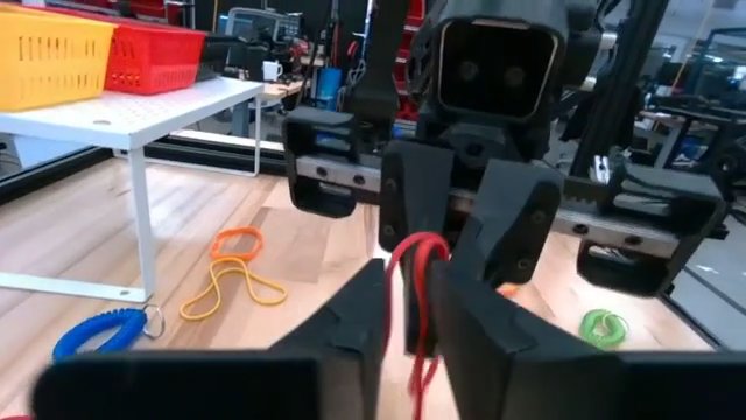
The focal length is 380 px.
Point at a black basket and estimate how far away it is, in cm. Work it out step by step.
Position in the image: (218, 42)
Opposite edges: (216, 76), (226, 35)
Apparent size = √((226 - 216)² + (76 - 35)²) = 42 px
Real size ≈ 5.2 cm
Distance from the camera = focal length × real size / apparent size = 380 × 5.2 / 42 = 47.0 cm
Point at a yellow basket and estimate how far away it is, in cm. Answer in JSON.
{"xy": [55, 46], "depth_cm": 24.9}
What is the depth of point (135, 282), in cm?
31.4
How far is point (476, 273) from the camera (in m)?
0.12
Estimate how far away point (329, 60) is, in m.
3.50
